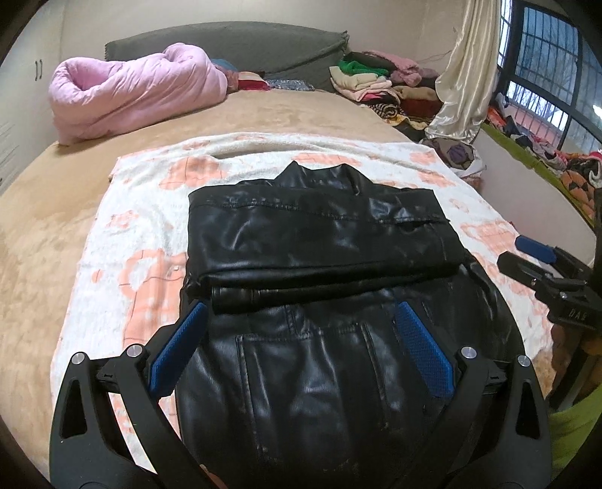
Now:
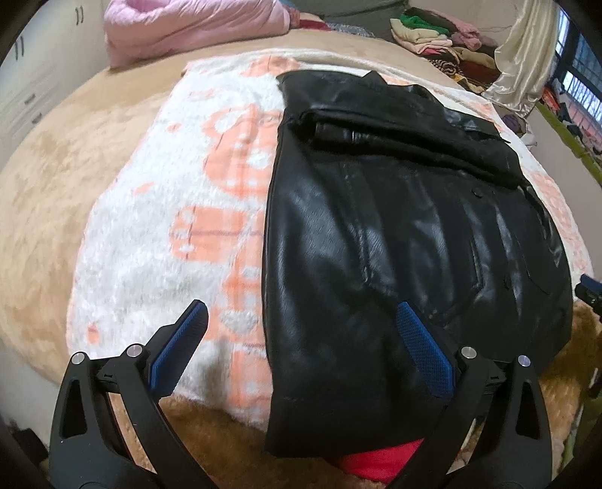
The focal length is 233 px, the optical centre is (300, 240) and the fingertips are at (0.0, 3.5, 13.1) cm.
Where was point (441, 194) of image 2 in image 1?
[348, 344]
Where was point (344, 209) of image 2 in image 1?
[236, 397]
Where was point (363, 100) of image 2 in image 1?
[266, 236]
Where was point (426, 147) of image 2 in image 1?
[339, 281]
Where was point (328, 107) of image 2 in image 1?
[224, 266]
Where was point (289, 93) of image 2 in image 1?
[190, 239]
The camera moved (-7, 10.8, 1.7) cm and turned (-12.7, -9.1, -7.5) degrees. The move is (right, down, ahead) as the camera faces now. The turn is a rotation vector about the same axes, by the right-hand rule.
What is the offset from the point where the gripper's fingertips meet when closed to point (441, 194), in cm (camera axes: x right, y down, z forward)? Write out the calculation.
In image 1: (348, 344)
Lens distortion: too large to triangulate
Depth by eye ≈ 19.4 cm
Right of the camera ≈ 13.8 cm
Down from the camera ≈ -4.6 cm
From the fingertips = (right, down, depth) - fingertips = (13.8, -4.6, 19.4) - (0.0, 3.5, 13.1) = (13.8, -8.1, 6.3) cm
Between the fingers? no
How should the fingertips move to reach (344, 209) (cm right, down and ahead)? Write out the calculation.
In image 1: (236, 397)
Lens distortion: too large to triangulate
Depth by eye ≈ 16.6 cm
Right of the camera = (x - centre x) * depth / focal length = (344 - 300) * 16.6 / 233 = 3.1 cm
Down from the camera = (y - centre y) * depth / focal length = (209 - 240) * 16.6 / 233 = -2.2 cm
From the fingertips = (right, down, depth) - fingertips = (3.1, -2.2, 16.6) - (0.0, 3.5, 13.1) = (3.1, -5.7, 3.5) cm
Between the fingers? no
